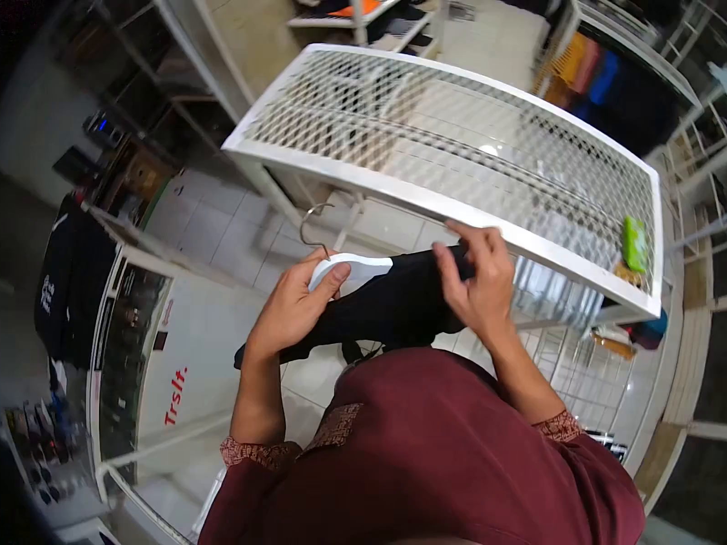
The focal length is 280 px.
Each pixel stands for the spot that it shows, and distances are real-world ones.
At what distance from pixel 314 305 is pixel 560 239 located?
0.400 m

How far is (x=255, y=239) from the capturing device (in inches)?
65.71

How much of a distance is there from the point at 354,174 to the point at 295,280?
231 millimetres

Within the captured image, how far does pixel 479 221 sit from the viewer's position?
1.304 feet

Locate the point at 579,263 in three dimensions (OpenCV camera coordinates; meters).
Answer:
(0.358, -0.014, 0.365)

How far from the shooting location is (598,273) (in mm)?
357

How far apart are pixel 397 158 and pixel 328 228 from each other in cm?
109.3

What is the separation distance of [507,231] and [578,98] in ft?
4.771

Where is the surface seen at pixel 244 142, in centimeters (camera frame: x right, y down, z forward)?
(-25.3, -26.5, 50.1)

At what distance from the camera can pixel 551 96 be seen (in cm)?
115.8

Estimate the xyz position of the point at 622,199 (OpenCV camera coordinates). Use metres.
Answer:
(0.533, -0.154, 0.377)

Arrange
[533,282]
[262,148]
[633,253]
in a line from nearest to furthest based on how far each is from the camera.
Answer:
[633,253] → [262,148] → [533,282]

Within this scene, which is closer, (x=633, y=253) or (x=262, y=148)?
(x=633, y=253)

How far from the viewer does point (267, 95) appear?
1.746 ft

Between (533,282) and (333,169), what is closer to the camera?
(333,169)

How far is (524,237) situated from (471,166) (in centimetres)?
15.7

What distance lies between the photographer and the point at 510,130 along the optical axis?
1.129 metres

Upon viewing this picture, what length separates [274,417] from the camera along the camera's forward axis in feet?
1.125

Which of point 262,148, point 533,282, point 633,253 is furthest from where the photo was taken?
point 533,282

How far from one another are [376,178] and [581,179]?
40.6 centimetres

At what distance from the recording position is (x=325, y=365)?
1.417 m

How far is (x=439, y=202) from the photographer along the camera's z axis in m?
0.414
